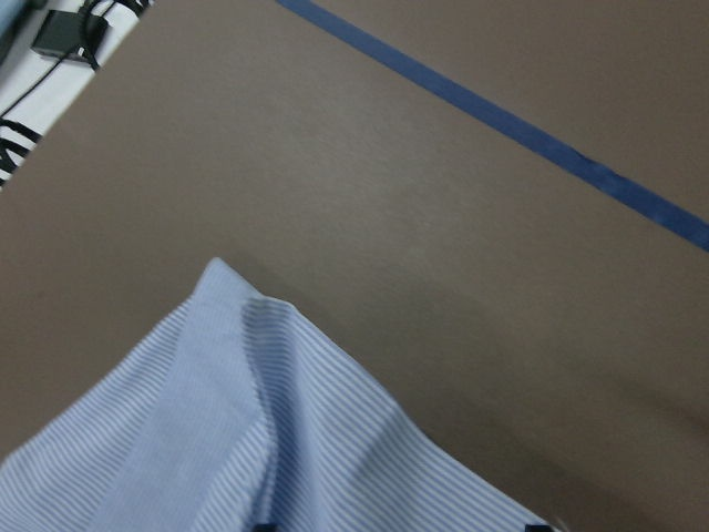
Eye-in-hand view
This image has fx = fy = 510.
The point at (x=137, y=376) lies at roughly 9.9 inches from the camera.
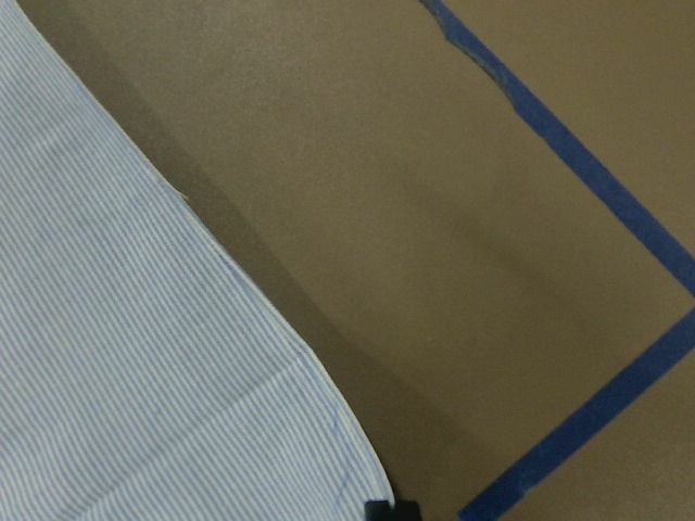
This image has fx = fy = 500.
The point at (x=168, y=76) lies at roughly 8.3 inches from the camera.
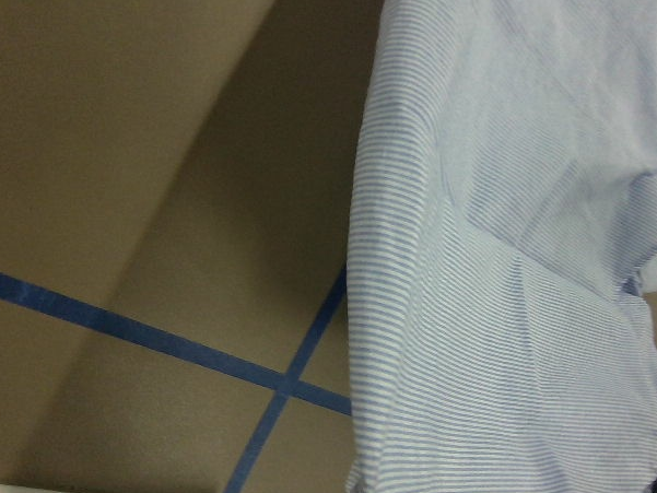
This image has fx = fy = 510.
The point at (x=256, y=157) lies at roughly 9.4 inches from the camera.
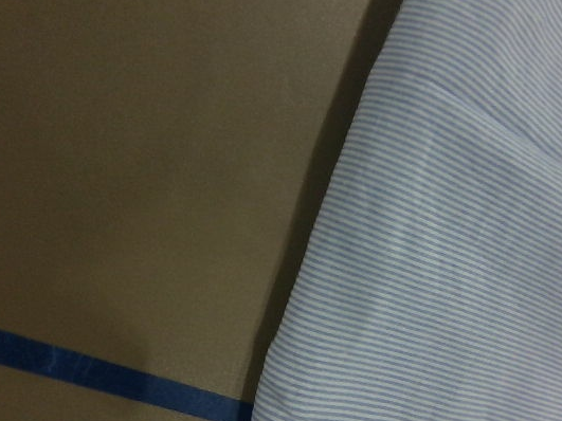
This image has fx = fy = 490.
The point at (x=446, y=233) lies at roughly 7.1 inches from the camera.
